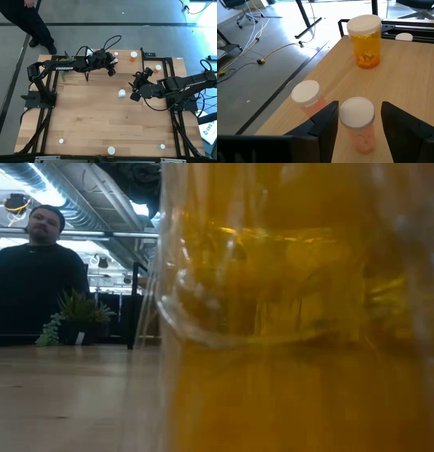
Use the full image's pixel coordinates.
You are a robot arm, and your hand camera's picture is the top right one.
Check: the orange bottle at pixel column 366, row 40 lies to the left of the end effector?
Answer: no
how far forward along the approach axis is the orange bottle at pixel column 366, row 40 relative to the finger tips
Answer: Ignoring sideways offset, the orange bottle at pixel column 366, row 40 is ahead of the fingertips along the gripper's axis by 10.1 cm.
